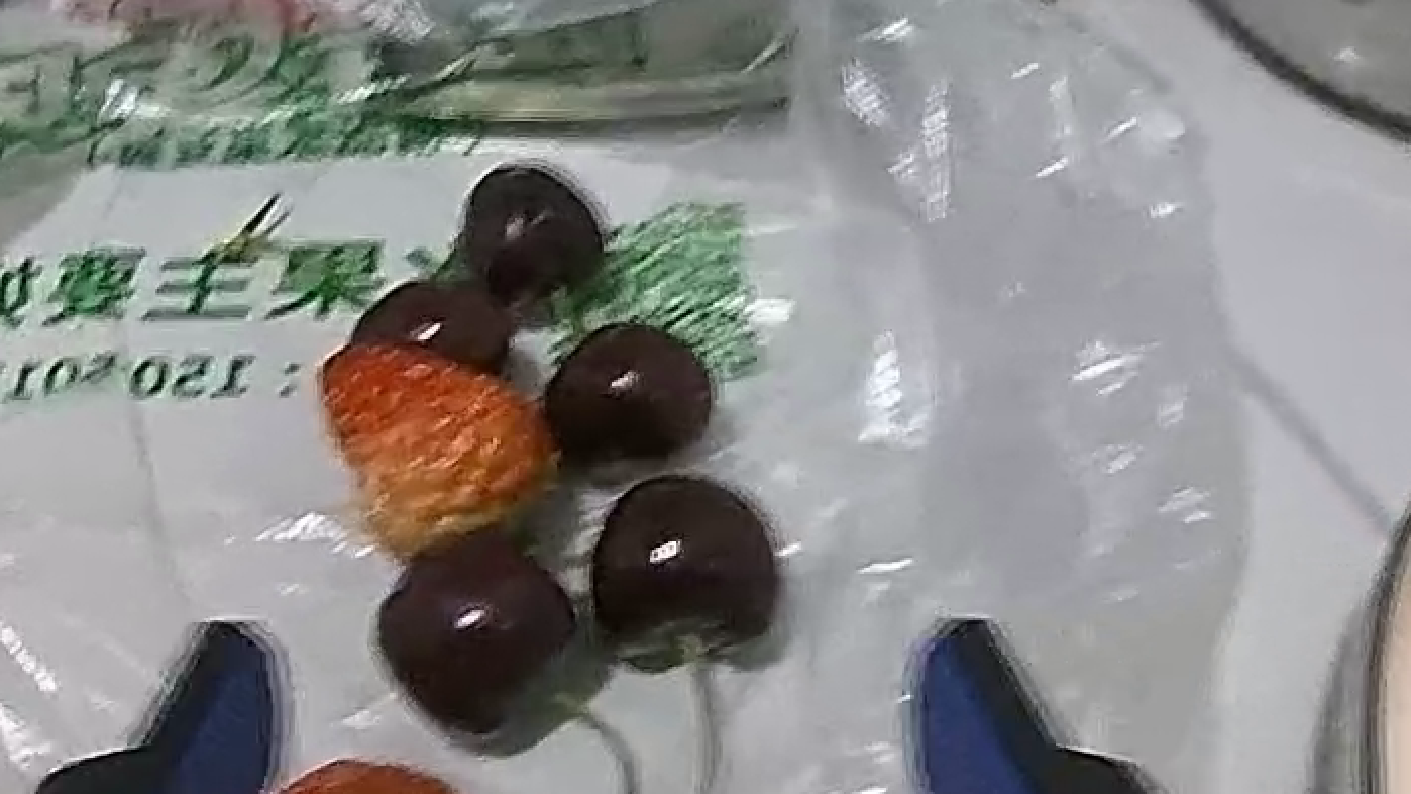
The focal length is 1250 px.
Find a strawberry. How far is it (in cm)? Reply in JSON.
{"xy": [449, 453], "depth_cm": 18.0}
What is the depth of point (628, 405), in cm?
19.8
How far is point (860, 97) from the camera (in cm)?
21.0
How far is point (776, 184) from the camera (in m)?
0.259
